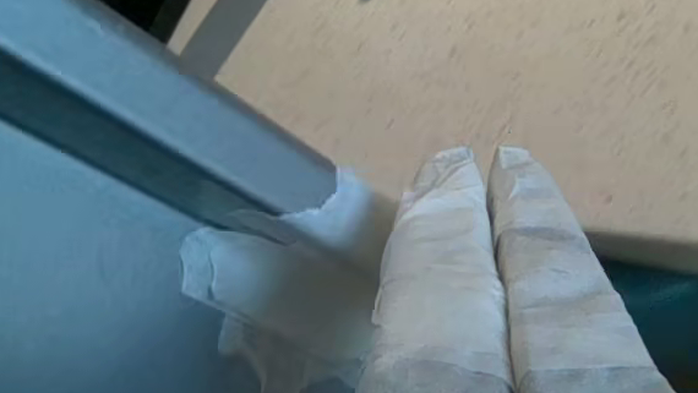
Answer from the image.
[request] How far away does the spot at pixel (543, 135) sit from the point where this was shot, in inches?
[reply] Around 16.0 inches
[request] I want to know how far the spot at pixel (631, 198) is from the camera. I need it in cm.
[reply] Around 35.2 centimetres
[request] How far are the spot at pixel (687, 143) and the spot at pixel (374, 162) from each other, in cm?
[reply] Around 19.4 centimetres
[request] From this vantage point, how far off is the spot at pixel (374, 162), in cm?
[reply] Around 48.2 centimetres
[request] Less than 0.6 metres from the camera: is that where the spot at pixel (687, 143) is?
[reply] Yes
